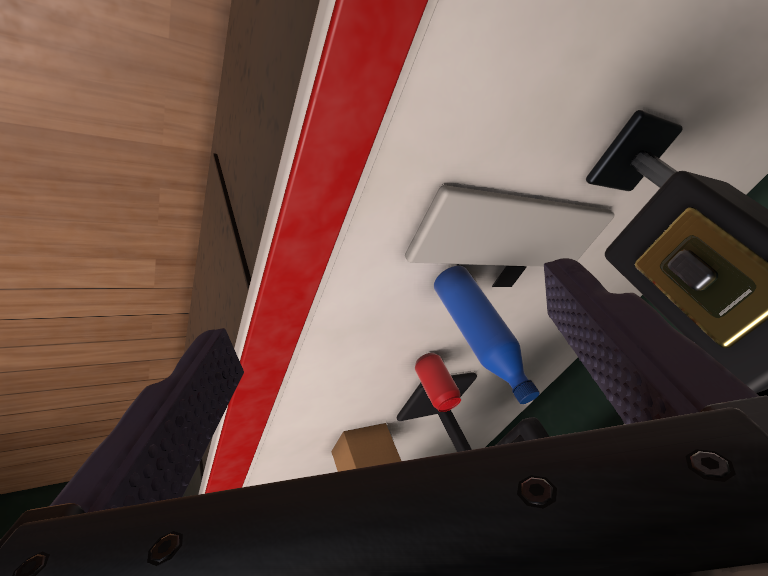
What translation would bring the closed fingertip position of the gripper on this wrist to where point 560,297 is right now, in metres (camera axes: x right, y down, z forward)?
(0.053, -0.009, -0.021)

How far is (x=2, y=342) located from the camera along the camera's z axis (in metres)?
1.467

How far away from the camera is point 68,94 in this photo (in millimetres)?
1040

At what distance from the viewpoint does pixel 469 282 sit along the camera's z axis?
0.756 m

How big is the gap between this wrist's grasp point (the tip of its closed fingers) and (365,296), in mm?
599

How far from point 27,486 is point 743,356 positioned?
2.822 metres

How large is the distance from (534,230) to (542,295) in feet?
0.928

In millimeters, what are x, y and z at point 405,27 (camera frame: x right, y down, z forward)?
(22, -263, 438)

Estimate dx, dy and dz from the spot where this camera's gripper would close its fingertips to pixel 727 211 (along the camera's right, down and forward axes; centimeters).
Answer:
(32.0, -8.3, 25.3)

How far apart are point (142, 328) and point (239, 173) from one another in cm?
102.2

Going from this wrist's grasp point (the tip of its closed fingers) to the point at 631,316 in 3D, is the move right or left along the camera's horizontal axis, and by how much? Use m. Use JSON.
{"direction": "right", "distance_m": 0.059}

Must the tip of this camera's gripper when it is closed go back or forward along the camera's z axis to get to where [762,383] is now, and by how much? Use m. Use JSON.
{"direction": "forward", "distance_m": 0.233}

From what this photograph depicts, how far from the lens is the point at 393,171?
0.579 m

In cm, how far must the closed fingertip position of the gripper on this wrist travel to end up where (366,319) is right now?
65.2

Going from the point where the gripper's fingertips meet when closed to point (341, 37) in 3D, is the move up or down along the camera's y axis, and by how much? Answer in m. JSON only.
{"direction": "up", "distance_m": 0.255}

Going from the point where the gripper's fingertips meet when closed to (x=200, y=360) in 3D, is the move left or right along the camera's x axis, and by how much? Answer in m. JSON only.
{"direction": "left", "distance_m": 0.057}

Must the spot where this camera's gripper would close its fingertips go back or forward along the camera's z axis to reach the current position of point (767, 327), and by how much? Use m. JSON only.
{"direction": "forward", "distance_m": 0.228}

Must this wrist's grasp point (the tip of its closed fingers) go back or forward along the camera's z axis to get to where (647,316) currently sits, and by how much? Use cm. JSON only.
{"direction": "back", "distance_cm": 5.0}

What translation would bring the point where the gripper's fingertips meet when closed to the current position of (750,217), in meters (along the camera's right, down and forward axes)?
(0.332, -0.075, 0.242)

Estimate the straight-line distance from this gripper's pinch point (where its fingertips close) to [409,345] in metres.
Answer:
0.789
